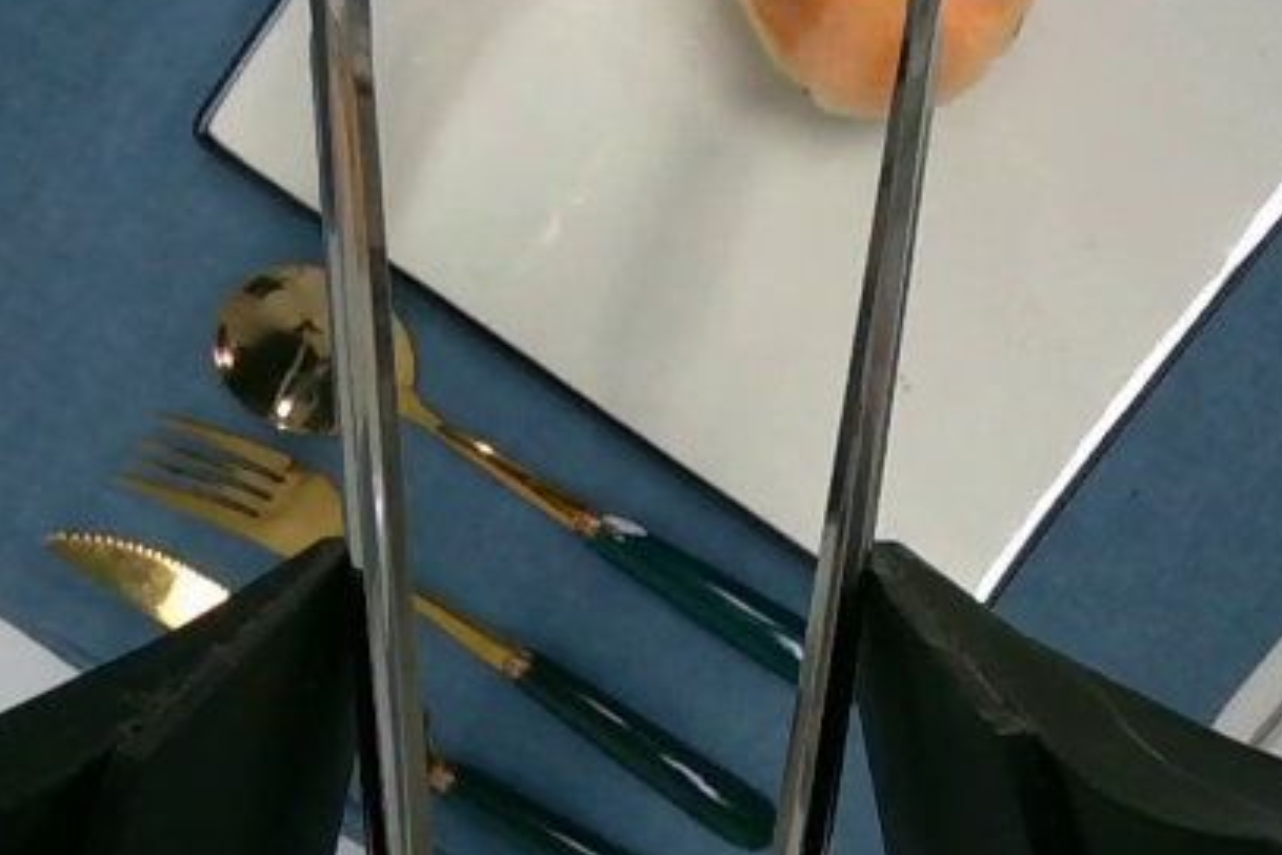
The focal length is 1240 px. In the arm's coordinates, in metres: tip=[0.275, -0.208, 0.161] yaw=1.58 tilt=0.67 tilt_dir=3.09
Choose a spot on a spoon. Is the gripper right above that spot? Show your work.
Spoon: pixel (273, 345)
Going straight down, the gripper lands at: (595, 370)
Offset right in the picture ≈ -0.073 m
Offset up in the picture ≈ 0.008 m
Picture right, in the arm's axes = (cos(yaw), sin(yaw)) = (cos(1.58), sin(1.58)) = (-0.009, 1.000)
Picture up, in the arm's axes = (-sin(yaw), cos(yaw)) = (-1.000, -0.009)
Move = offset right × picture right + offset up × picture up = -0.073 × (-0.009, 1.000) + 0.008 × (-1.000, -0.009) = (-0.007, -0.073) m
New position = tip + move = (0.275, -0.208) + (-0.007, -0.073) = (0.268, -0.281) m
Length of the move = √((-0.007)² + (-0.073)²) = 0.073 m
Lined up (within 0.02 m)? 0.073 ≥ 0.02, so no
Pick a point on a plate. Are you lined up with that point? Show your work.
Plate: pixel (617, 187)
Going straight down, the gripper lands at: (595, 370)
Offset right in the picture ≈ 0.006 m
Offset up in the picture ≈ 0.042 m
Picture right, in the arm's axes = (cos(yaw), sin(yaw)) = (cos(1.58), sin(1.58)) = (-0.009, 1.000)
Picture up, in the arm's axes = (-sin(yaw), cos(yaw)) = (-1.000, -0.009)
Move = offset right × picture right + offset up × picture up = 0.006 × (-0.009, 1.000) + 0.042 × (-1.000, -0.009) = (-0.042, 0.006) m
New position = tip + move = (0.275, -0.208) + (-0.042, 0.006) = (0.233, -0.202) m
Length of the move = √((-0.042)² + 0.006²) = 0.042 m
Lined up (within 0.02 m)? 0.042 ≥ 0.02, so no
